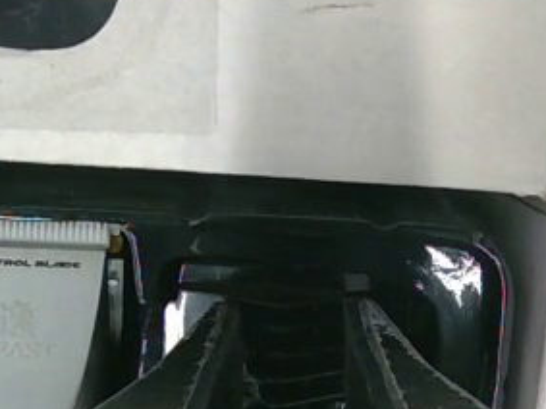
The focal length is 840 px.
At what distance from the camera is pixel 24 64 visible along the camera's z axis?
0.126 meters

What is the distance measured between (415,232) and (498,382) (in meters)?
0.031

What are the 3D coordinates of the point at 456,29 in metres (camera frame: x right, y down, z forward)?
(0.029, -0.027, 0.130)

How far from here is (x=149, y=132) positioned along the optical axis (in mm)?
129

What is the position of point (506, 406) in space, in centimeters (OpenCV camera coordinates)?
(4.2, 3.6, 14.8)

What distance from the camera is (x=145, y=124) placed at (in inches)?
5.08

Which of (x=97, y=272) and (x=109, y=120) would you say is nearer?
(x=109, y=120)

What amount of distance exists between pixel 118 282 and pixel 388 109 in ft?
0.197

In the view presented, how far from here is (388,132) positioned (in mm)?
132

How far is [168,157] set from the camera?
131 millimetres

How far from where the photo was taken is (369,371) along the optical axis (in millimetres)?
106

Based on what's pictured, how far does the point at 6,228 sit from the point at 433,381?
8.8 centimetres

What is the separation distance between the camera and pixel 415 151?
0.133 metres

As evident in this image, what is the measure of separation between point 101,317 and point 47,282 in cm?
1.2

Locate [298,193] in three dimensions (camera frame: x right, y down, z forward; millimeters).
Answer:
(5, -2, 144)

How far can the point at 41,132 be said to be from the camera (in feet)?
0.422

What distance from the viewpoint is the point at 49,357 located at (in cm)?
15.4

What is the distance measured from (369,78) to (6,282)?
0.250 feet
